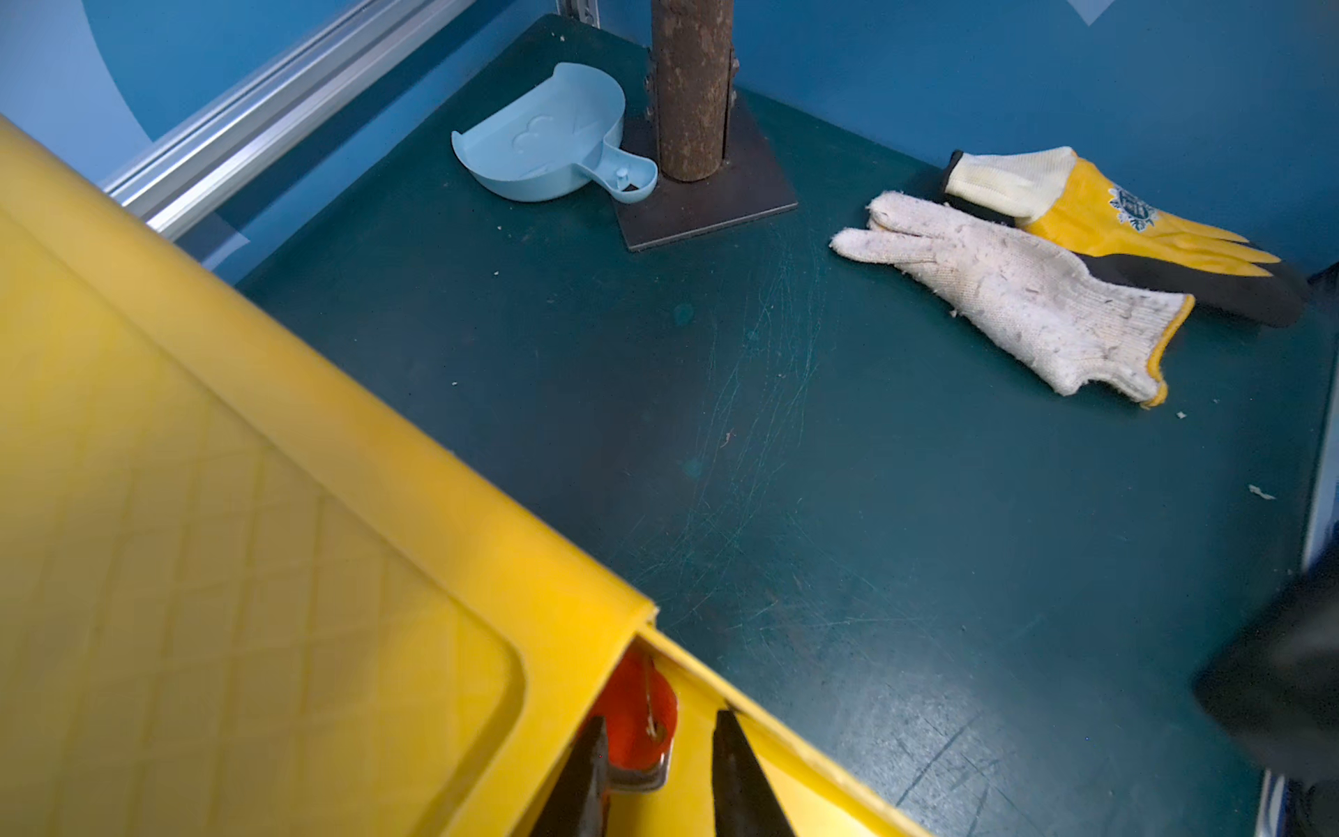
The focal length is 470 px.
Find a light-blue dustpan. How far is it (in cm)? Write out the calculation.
Position in the image: (544, 137)
Endpoints: (501, 196), (623, 117)
Span in pixels = √((623 - 501)² + (196 - 117)²) = 145 px
Actual span ≈ 11.5 cm
Depth = focal length · actual span / span in pixels = 470 · 11.5 / 145 = 37.3 cm
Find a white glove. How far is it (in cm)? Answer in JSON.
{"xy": [1014, 290], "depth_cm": 31.6}
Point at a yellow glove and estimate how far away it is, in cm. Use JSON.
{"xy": [1131, 224], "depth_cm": 33.2}
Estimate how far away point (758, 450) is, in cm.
30.1
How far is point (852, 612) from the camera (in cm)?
26.7
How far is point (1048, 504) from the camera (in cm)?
28.8
